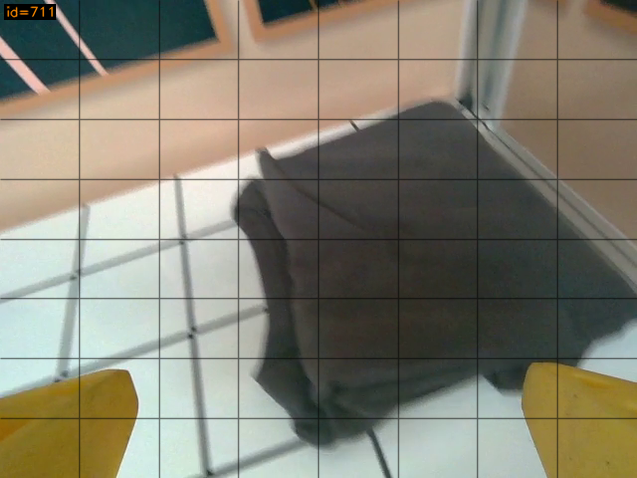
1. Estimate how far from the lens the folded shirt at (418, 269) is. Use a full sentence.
The distance from the camera to the folded shirt at (418, 269) is 26.5 cm.
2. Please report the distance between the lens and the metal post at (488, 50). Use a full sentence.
Measured from the camera, the metal post at (488, 50) is 41.5 cm away.
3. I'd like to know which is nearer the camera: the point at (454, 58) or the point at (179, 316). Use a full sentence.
When the point at (454, 58) and the point at (179, 316) are compared by distance to the camera, the closer is the point at (179, 316).
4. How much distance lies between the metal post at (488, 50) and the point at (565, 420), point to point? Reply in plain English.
Straight-line distance, the metal post at (488, 50) to the point at (565, 420): 43.5 cm.
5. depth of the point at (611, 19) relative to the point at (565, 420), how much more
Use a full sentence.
Taking the point at (565, 420) as the reference, the point at (611, 19) is farther away by 22.1 cm.
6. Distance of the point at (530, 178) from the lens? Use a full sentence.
The camera is separated from the point at (530, 178) by 35.8 cm.
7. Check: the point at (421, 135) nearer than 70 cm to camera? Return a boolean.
True
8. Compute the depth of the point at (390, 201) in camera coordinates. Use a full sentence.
By my estimate, the point at (390, 201) is 30.0 cm from the camera.
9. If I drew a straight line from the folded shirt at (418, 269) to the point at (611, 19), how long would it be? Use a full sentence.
The direct distance between the folded shirt at (418, 269) and the point at (611, 19) works out to 24.8 cm.
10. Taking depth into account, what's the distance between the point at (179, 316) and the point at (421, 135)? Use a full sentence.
The distance separating the point at (179, 316) and the point at (421, 135) is roughly 24.6 cm.
